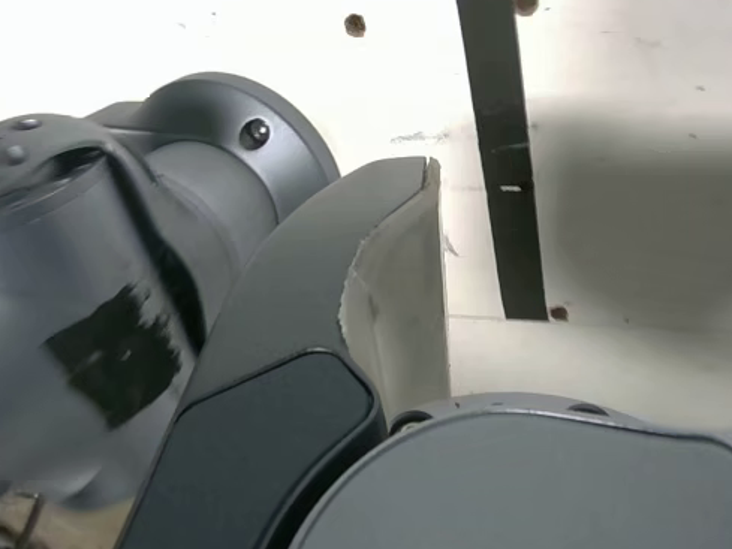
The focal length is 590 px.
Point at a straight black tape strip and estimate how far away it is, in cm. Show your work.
Pixel: (499, 144)
Edge pixels: (479, 152), (528, 147)
Apparent size = sqrt((528 - 479)**2 + (152 - 147)**2) = 49 px
True size ~ 1.9 cm
Depth = focal length * true size / apparent size = 590 * 1.9 / 49 = 22.9 cm
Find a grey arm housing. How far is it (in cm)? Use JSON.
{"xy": [47, 292], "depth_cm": 15.5}
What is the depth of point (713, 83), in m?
0.195
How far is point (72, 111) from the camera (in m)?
0.281
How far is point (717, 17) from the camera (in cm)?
18.5
